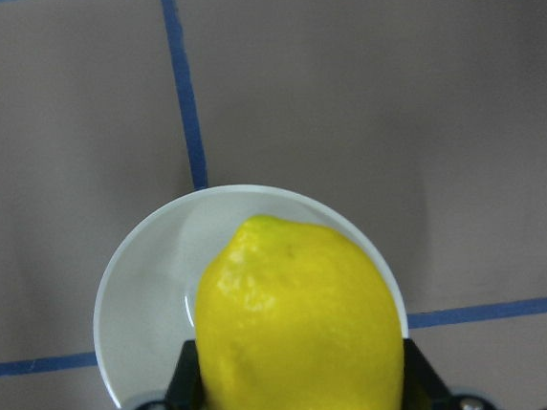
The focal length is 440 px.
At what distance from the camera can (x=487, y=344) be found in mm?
281

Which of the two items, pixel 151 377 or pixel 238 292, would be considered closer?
pixel 238 292

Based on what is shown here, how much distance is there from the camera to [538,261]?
0.271 metres

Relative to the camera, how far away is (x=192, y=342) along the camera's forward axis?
152 millimetres

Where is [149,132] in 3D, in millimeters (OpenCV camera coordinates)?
(-76, -45, 273)

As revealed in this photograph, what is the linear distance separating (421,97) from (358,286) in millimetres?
162

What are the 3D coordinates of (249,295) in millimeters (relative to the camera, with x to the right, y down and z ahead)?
(-7, 27, 134)

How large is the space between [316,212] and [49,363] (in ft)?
0.736

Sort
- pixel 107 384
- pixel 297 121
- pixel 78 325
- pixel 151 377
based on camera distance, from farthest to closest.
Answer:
pixel 78 325 → pixel 297 121 → pixel 151 377 → pixel 107 384

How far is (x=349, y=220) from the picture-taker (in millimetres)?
274

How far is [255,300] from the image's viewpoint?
134mm

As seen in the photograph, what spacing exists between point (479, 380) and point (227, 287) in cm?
22.5

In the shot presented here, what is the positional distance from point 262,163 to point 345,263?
0.145 m

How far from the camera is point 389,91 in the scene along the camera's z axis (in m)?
0.260

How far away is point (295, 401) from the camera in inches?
5.04

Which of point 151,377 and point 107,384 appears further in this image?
point 151,377

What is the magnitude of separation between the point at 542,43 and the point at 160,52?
0.220 metres

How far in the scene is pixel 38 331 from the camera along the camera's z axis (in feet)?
0.984

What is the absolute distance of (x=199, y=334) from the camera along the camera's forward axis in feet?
0.469

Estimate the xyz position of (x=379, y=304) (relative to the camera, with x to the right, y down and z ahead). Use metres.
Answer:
(0.033, 0.031, 0.141)

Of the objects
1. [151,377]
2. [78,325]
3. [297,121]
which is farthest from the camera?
[78,325]

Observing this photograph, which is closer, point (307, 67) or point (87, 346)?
point (307, 67)

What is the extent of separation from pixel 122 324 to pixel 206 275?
0.108m
